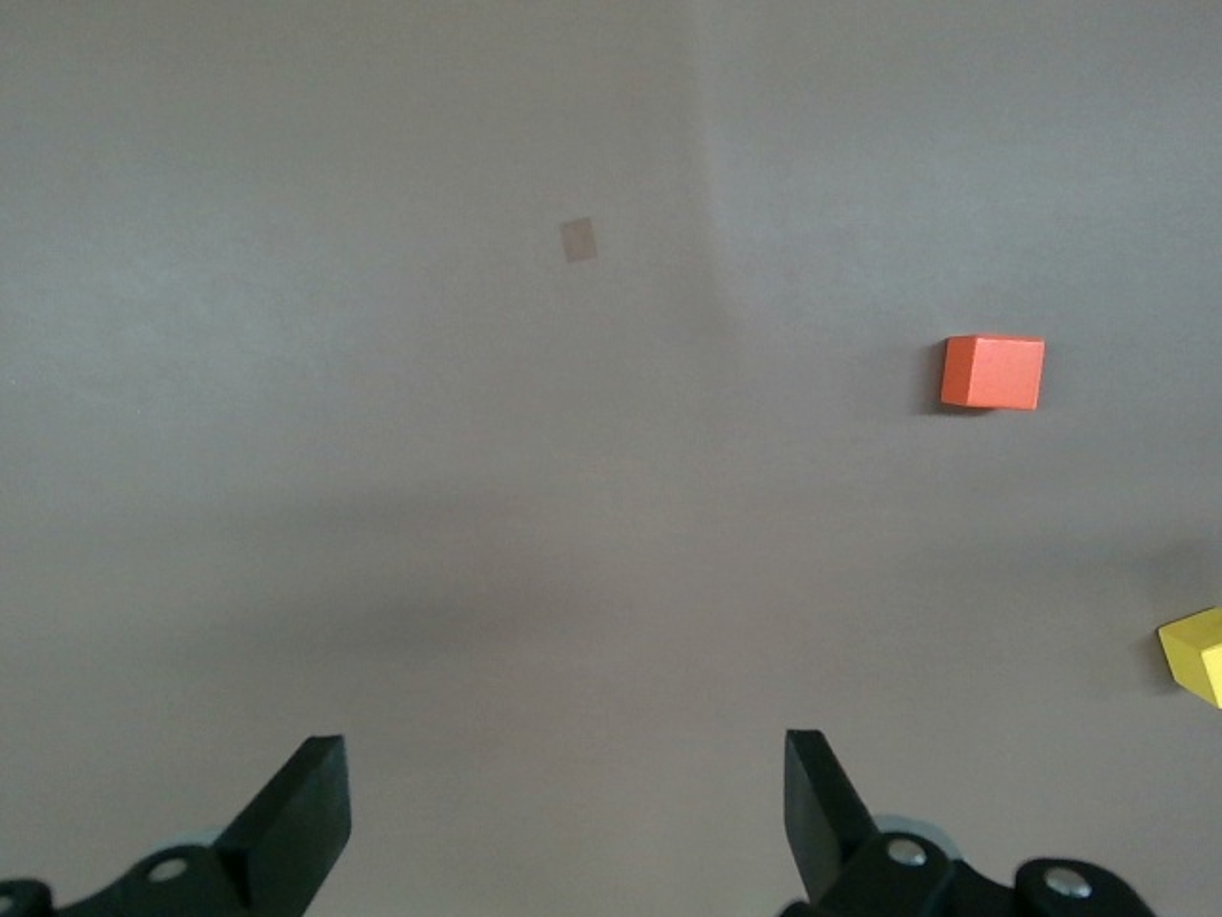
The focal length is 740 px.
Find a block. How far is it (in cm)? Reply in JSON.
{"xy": [995, 371], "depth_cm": 50.8}
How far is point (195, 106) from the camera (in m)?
0.542
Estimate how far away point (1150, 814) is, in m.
0.603
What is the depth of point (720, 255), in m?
0.547
